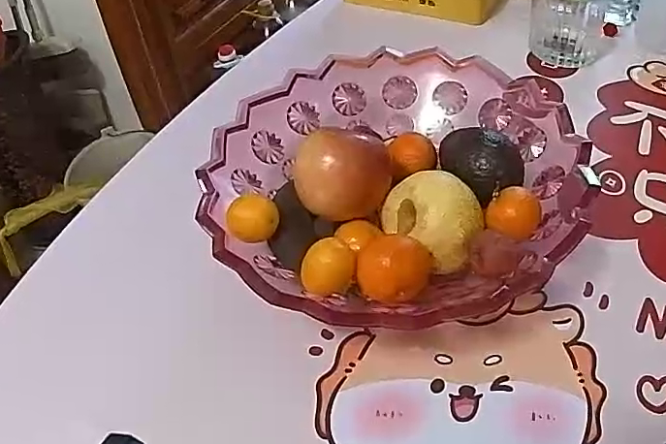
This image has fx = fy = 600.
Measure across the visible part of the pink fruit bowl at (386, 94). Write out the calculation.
True size ≈ 26.8 cm
Opposite edges: (203, 189), (597, 189)
Size in pixels = 597 - 203 = 394 px
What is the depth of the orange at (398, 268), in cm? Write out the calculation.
True size ≈ 4.6 cm
Opposite edges: (356, 268), (431, 268)
Size in pixels = 431 - 356 = 75 px
Depth = focal length · true size / size in pixels = 600 · 4.6 / 75 = 36.8 cm
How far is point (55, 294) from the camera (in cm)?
42.6
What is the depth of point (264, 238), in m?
0.372
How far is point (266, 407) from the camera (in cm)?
36.7
